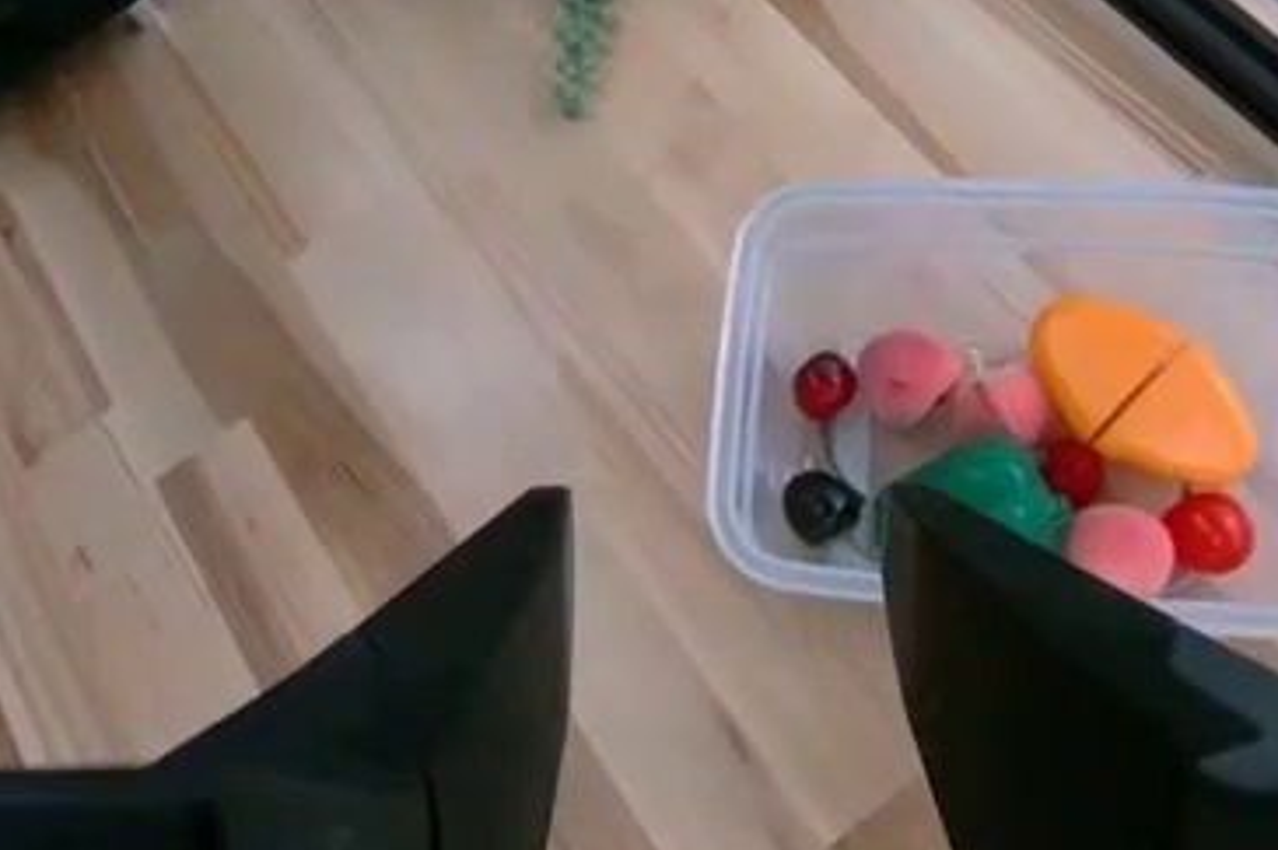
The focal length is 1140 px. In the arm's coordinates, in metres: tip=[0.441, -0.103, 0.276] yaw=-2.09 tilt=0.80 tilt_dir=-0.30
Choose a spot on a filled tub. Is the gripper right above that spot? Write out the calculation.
Filled tub: pixel (1052, 442)
Going straight down, the gripper lands at: (859, 748)
Gap right in the picture ≈ 0.068 m
Gap up in the picture ≈ 0.091 m
Picture right, in the arm's axes = (cos(yaw), sin(yaw)) = (cos(-2.09), sin(-2.09)) = (-0.496, -0.868)
Picture up, in the arm's axes = (-sin(yaw), cos(yaw)) = (0.868, -0.496)
Move = gap right * picture right + gap up * picture up = 0.068 * (-0.496, -0.868) + 0.091 * (0.868, -0.496) = (0.045, -0.104) m
New position = tip + move = (0.441, -0.103) + (0.045, -0.104) = (0.486, -0.207) m
Length of the move = sqrt(0.045^2 + (-0.104)^2) = 0.113 m
Lined up (within 0.02 m)? 0.113 >= 0.02, so no
